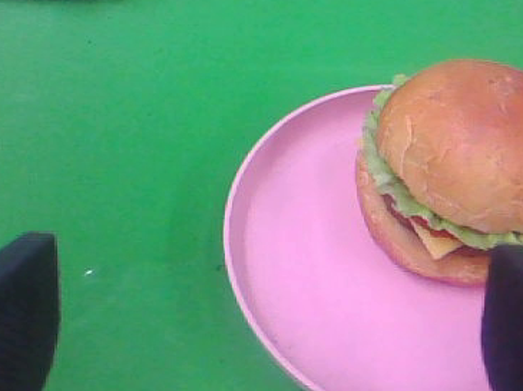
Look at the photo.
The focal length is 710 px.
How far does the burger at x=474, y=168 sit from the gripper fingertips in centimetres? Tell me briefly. Right now, the burger at x=474, y=168 is 22.5 cm from the gripper tips.
